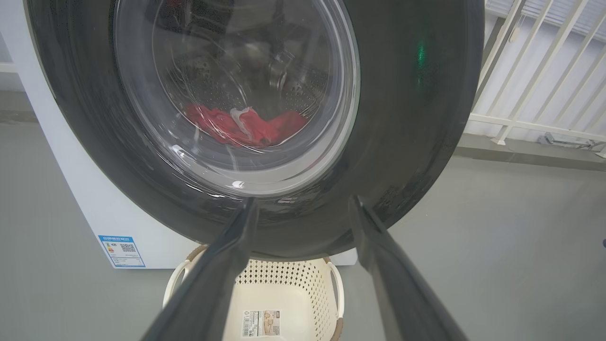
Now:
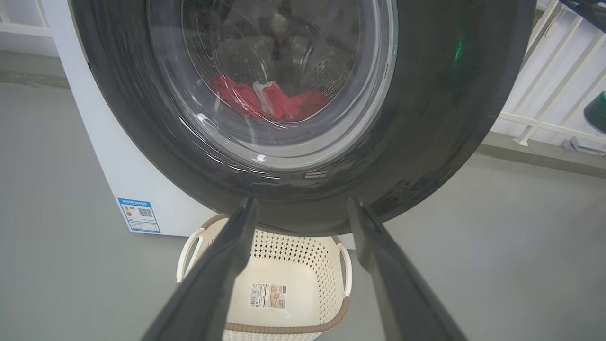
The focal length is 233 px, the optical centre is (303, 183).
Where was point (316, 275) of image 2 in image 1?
[310, 296]
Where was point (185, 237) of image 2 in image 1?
[171, 269]
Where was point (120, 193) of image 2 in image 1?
[99, 230]
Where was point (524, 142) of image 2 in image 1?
[502, 141]
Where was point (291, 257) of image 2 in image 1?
[283, 280]
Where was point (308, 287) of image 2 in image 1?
[303, 309]
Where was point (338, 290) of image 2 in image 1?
[332, 311]
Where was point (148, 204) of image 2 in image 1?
[130, 239]
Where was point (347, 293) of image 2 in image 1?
[341, 314]
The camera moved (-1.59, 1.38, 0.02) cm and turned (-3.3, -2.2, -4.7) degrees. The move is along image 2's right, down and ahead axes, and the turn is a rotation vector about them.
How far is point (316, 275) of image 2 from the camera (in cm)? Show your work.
In image 1: (310, 296)
Lens distortion: small
Without the rotation = (310, 296) rotated by (3.3, 2.2, 4.7) degrees = (310, 281)
Parallax in x = 310 - 316 = -6 px, too small to triangulate
Estimated depth: about 57.6 cm
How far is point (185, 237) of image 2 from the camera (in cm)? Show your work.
In image 1: (171, 269)
Lens distortion: small
Without the rotation = (171, 269) rotated by (3.3, 2.2, 4.7) degrees = (179, 242)
Parallax in x = 179 - 185 = -6 px, too small to triangulate
Estimated depth: about 60.7 cm
